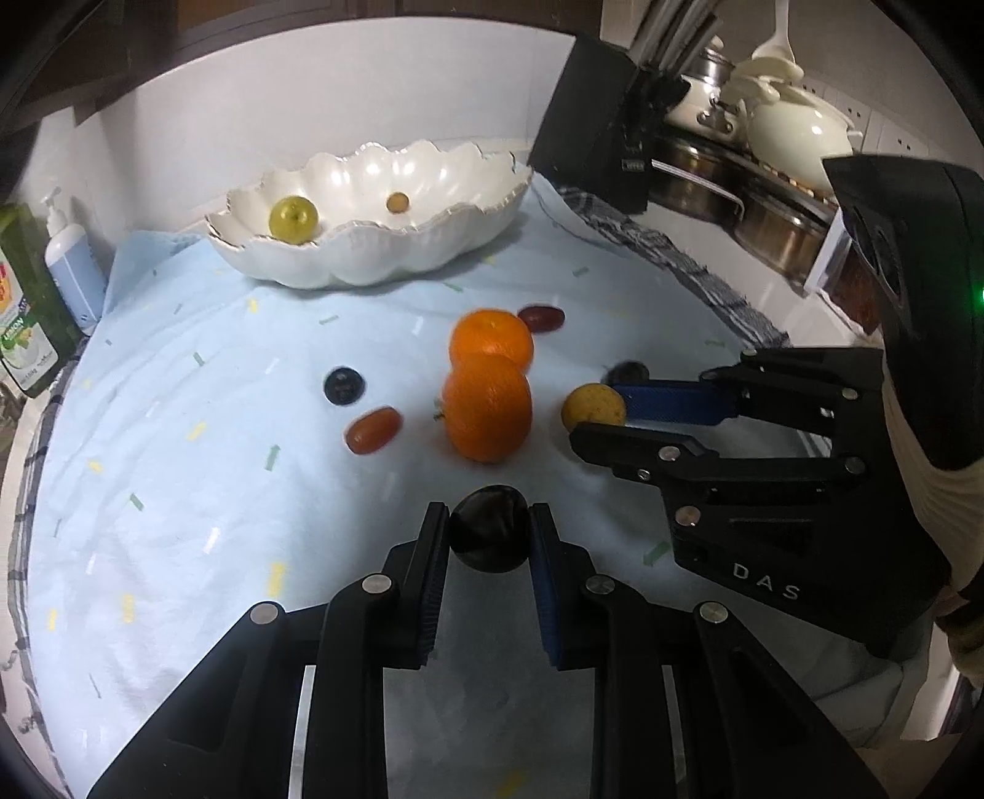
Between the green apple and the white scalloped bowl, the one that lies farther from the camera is the white scalloped bowl.
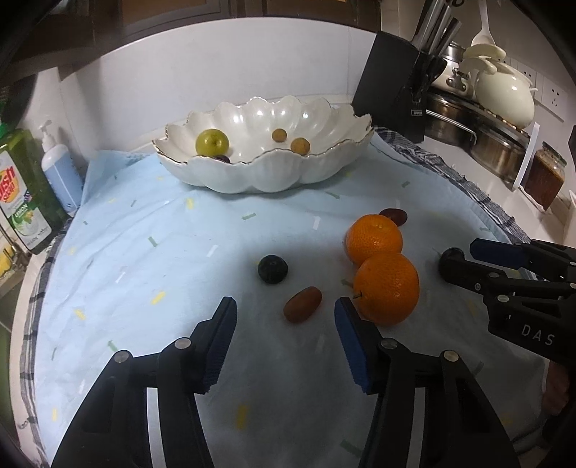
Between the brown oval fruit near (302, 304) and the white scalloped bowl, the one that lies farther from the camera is the white scalloped bowl.
